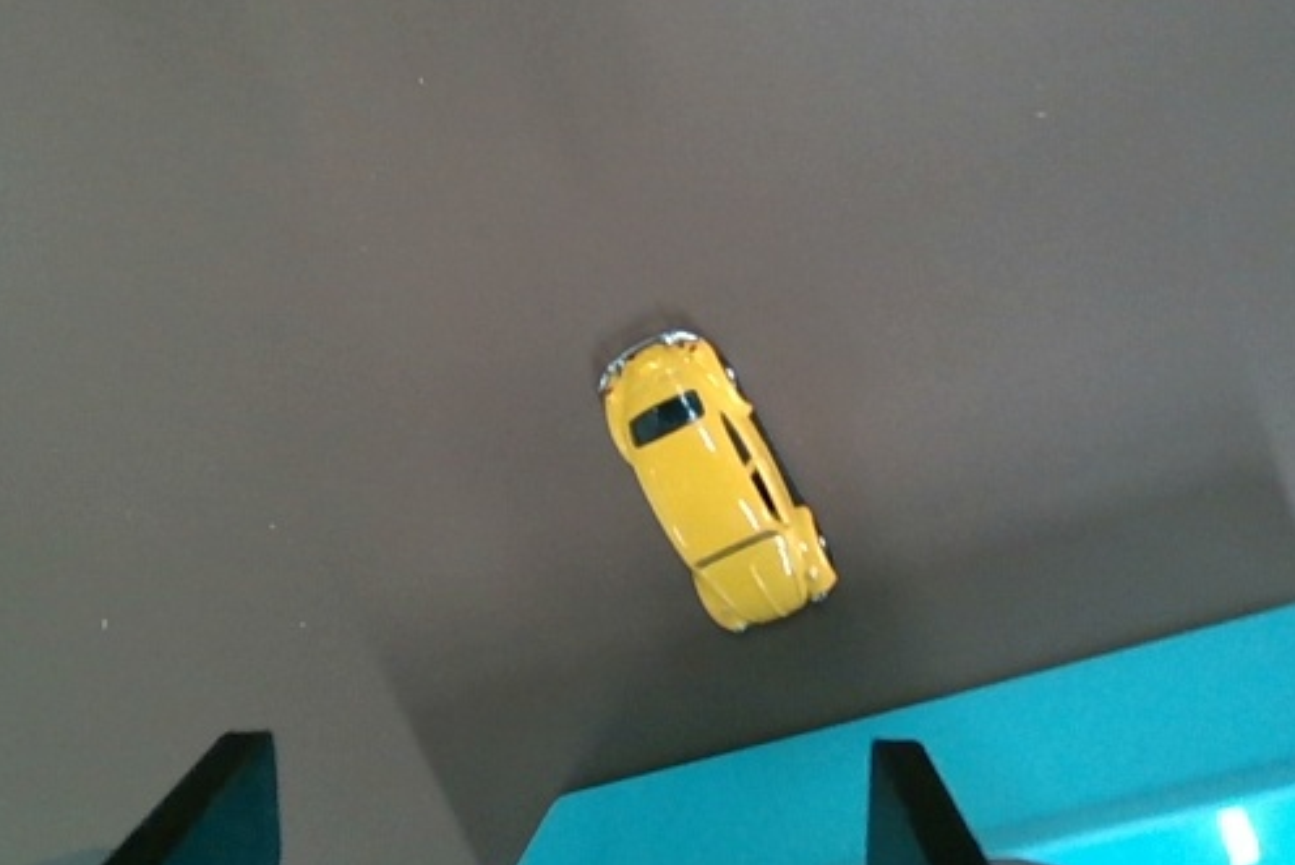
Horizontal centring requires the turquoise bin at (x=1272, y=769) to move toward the left.
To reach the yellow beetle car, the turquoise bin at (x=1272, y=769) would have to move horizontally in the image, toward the left.
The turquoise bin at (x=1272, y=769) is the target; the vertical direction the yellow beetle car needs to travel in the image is down.
